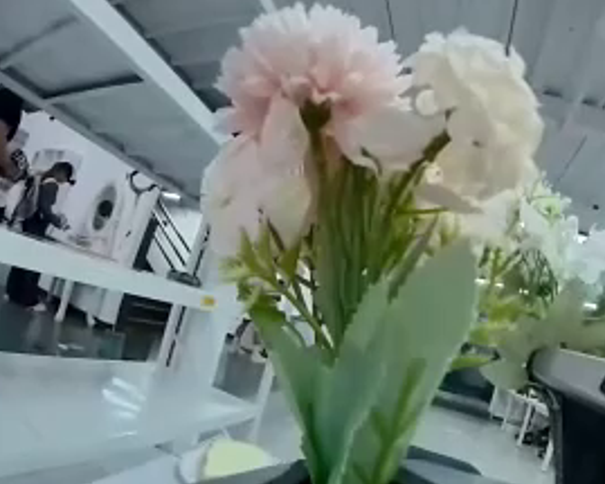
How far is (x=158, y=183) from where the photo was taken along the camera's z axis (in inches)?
56.37

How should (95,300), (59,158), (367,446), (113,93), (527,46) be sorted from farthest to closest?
(59,158), (95,300), (527,46), (113,93), (367,446)

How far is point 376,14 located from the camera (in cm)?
195.3

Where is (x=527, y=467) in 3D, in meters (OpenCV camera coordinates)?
(2.612, 2.590, 2.901)

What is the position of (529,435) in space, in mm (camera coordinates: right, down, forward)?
(3133, 2628, 3584)

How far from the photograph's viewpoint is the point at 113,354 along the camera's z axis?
2524mm

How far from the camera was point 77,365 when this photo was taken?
44.57 inches

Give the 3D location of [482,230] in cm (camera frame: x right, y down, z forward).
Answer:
(5.6, -0.5, 9.8)

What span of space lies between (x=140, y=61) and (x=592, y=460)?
0.869m

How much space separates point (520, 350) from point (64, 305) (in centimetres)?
404.5

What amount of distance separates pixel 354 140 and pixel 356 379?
6.8cm

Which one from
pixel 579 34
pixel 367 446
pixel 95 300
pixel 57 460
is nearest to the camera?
pixel 367 446

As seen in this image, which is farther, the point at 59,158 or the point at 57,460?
the point at 59,158

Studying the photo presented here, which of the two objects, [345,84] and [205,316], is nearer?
[345,84]

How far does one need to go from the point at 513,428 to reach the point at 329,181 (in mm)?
5497

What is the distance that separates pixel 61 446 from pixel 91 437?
0.318 feet

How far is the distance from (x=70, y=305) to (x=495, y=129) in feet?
14.035

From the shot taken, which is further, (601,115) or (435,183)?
(601,115)

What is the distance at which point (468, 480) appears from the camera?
0.073 meters

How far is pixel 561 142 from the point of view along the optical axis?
2237 mm

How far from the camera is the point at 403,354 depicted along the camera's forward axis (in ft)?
0.272

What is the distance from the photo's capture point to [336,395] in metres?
0.085

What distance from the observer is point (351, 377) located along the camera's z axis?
0.083m
